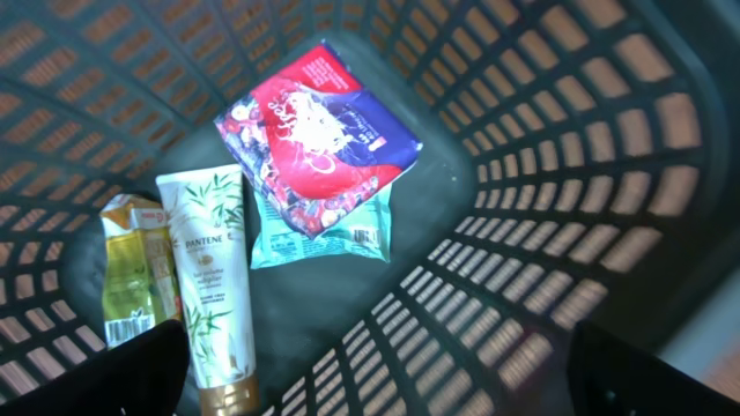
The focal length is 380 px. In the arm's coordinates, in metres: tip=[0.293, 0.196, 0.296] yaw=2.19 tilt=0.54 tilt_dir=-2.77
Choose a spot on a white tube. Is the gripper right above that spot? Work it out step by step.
White tube: at (201, 192)
Going straight down, the gripper lands at: (329, 261)
Error right in the picture ≈ -0.115 m
Error up in the picture ≈ 0.062 m
Picture right, in the arm's axes = (cos(yaw), sin(yaw)) = (cos(2.19), sin(2.19)) = (-0.580, 0.814)
Picture up, in the arm's axes = (-sin(yaw), cos(yaw)) = (-0.814, -0.580)
Move = error right × picture right + error up × picture up = -0.115 × (-0.580, 0.814) + 0.062 × (-0.814, -0.580) = (0.016, -0.130) m
Goal = tip + move = (0.293, 0.196) + (0.016, -0.130) = (0.309, 0.066) m
Distance to move = √(0.016² + (-0.130)²) = 0.131 m
Lined up (within 0.02 m)? 0.131 ≥ 0.02, so no
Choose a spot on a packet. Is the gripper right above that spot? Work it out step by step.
Packet: at (142, 304)
Going straight down, the gripper lands at: (329, 261)
Error right in the picture ≈ -0.146 m
Error up in the picture ≈ -0.029 m
Picture right, in the arm's axes = (cos(yaw), sin(yaw)) = (cos(2.19), sin(2.19)) = (-0.580, 0.814)
Picture up, in the arm's axes = (-sin(yaw), cos(yaw)) = (-0.814, -0.580)
Move = error right × picture right + error up × picture up = -0.146 × (-0.580, 0.814) + (-0.029) × (-0.814, -0.580) = (0.108, -0.102) m
Goal = tip + move = (0.293, 0.196) + (0.108, -0.102) = (0.401, 0.094) m
Distance to move = √(0.108² + (-0.102)²) = 0.149 m
Lined up (within 0.02 m)? 0.149 ≥ 0.02, so no
